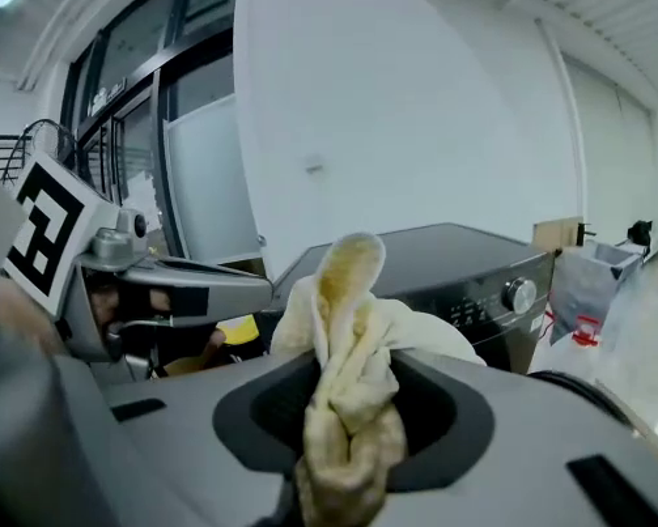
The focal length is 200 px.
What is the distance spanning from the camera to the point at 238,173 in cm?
127.8

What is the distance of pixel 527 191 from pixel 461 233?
0.97 meters

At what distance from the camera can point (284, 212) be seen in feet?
3.40

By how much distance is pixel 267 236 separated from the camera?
108.0cm

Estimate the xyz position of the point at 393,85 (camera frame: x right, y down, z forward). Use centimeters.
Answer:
(30.9, -93.9, 77.8)

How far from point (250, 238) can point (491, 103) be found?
1.82 m

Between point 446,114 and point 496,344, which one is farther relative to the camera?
point 446,114

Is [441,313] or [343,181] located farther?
[343,181]

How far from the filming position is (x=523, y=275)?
261mm

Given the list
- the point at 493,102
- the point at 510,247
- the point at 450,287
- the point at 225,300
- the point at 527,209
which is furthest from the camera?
the point at 527,209

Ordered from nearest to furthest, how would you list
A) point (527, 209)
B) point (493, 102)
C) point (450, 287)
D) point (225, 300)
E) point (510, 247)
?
point (225, 300)
point (450, 287)
point (510, 247)
point (493, 102)
point (527, 209)

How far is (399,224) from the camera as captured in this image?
997 mm

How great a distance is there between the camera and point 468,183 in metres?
0.89

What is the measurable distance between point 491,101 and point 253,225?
69.09 inches

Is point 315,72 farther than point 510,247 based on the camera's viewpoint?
Yes

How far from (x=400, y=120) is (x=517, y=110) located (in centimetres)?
84.0

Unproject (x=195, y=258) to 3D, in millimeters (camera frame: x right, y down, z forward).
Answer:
(-1103, -33, 1508)

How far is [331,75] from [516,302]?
1244 mm

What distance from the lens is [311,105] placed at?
859 millimetres

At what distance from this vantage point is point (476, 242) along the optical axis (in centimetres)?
41.3

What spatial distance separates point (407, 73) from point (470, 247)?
1.05m

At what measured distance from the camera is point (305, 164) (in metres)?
0.95

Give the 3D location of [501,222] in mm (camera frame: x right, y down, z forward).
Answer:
(1050, -242, 925)
